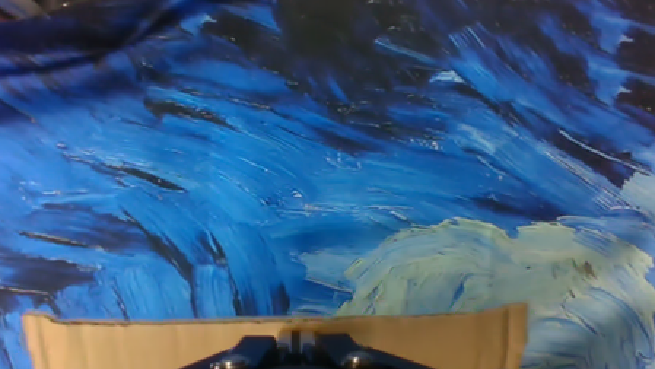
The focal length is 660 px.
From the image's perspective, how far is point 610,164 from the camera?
435mm

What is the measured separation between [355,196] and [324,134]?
0.04 meters

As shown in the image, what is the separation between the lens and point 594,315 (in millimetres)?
430

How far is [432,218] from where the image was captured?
0.43 meters

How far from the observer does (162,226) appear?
0.43 m

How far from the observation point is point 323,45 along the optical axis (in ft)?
1.42

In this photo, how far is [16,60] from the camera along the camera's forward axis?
414mm

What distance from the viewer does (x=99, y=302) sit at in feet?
1.39

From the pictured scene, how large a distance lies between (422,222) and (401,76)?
0.10m

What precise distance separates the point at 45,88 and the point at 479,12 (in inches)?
11.32

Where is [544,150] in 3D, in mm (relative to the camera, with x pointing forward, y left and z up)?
(435, -142, 22)

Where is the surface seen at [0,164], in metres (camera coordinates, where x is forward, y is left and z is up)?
(0.426, 0.214, 0.013)

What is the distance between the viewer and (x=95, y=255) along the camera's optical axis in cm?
42.6

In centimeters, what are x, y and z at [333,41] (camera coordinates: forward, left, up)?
(43.4, -0.4, 9.5)

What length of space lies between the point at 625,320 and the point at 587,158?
10.5cm

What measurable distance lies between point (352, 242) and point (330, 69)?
0.378ft

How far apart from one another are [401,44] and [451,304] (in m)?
0.17

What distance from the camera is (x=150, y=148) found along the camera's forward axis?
0.43 metres
